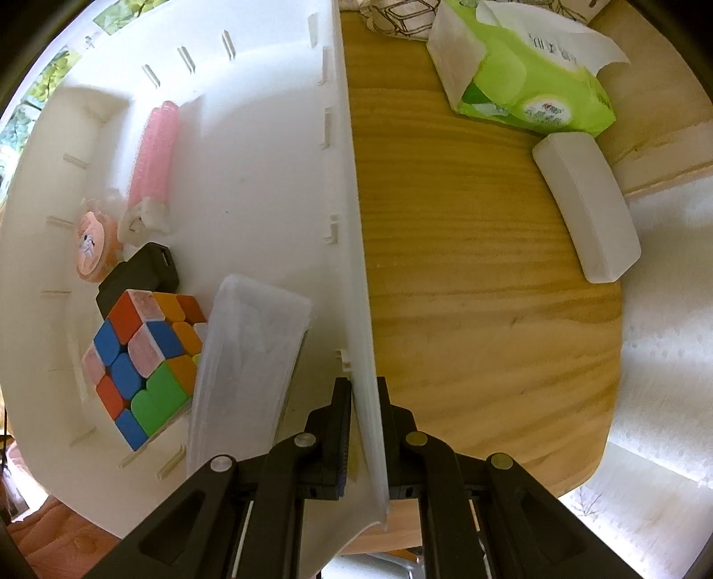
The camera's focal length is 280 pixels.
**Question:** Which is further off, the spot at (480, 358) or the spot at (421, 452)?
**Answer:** spot at (480, 358)

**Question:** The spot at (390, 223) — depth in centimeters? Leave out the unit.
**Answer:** 16.1

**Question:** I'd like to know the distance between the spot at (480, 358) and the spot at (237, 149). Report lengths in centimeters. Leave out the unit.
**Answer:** 21.3

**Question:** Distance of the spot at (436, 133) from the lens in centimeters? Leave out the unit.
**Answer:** 16.2

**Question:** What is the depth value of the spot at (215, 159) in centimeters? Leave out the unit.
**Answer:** 14.9

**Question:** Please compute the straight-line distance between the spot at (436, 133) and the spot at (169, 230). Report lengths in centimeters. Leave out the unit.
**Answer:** 19.6

